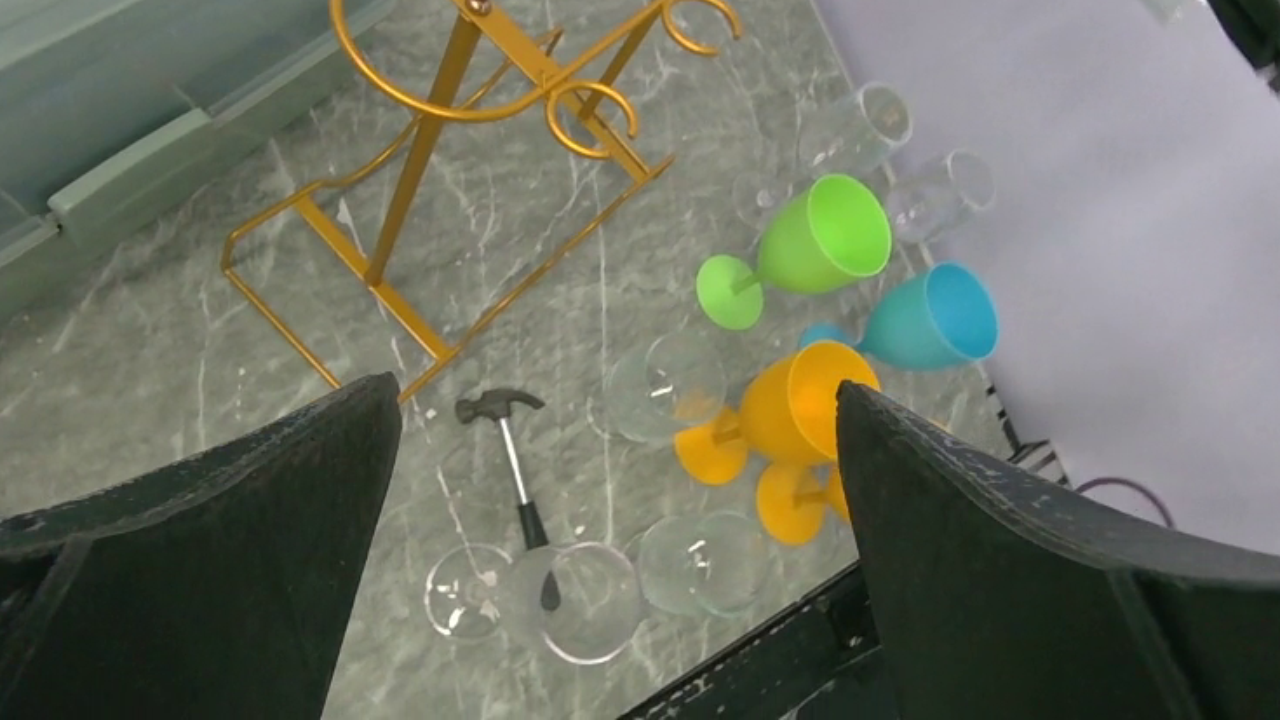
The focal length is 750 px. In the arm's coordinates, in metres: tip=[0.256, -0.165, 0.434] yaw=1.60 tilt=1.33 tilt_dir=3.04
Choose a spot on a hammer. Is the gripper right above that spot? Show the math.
Hammer: at (491, 405)
Where the gripper would land: (329, 558)
Error right in the picture ≈ 0.094 m
Error up in the picture ≈ 0.112 m
Picture right, in the arm's axes = (cos(yaw), sin(yaw)) = (cos(1.60), sin(1.60)) = (-0.029, 1.000)
Picture up, in the arm's axes = (-sin(yaw), cos(yaw)) = (-1.000, -0.029)
Move = error right × picture right + error up × picture up = 0.094 × (-0.029, 1.000) + 0.112 × (-1.000, -0.029) = (-0.115, 0.091) m
New position = tip + move = (0.256, -0.165) + (-0.115, 0.091) = (0.141, -0.074) m
Distance to move = √((-0.115)² + 0.091²) = 0.147 m
Lined up (within 0.02 m)? 0.147 ≥ 0.02, so no
